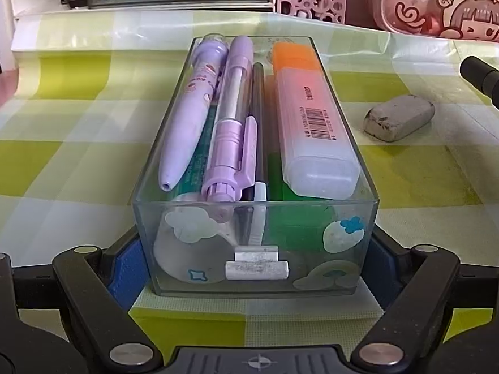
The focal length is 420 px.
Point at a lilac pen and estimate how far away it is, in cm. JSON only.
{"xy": [229, 175], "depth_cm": 12.0}
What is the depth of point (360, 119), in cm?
25.4
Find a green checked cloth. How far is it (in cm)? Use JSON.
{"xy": [44, 177], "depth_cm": 19.7}
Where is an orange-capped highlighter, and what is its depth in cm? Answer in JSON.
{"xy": [321, 164], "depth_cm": 12.0}
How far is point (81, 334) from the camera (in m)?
0.068
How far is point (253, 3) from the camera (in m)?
0.307
